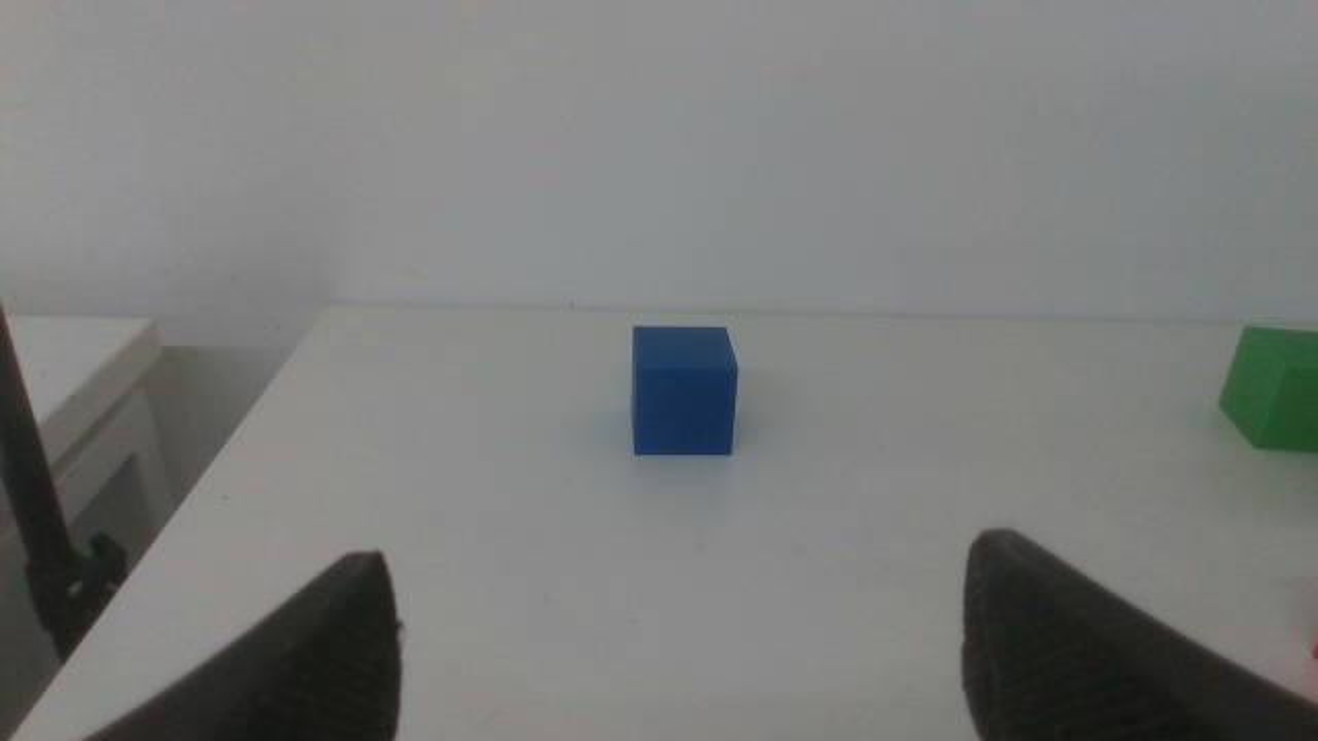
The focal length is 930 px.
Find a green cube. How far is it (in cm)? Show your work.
Pixel: (1273, 385)
Edge pixels: (1268, 328), (1268, 449)
Apparent span = 449 - 328 = 121 px
Real span ≈ 7.0 cm
Distance from the camera = focal length · real span / apparent span = 930 · 7.0 / 121 = 53.8 cm
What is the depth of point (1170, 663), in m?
0.083
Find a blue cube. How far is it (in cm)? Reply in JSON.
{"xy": [684, 387], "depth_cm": 46.9}
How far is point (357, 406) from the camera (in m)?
0.530
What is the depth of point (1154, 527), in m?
0.441
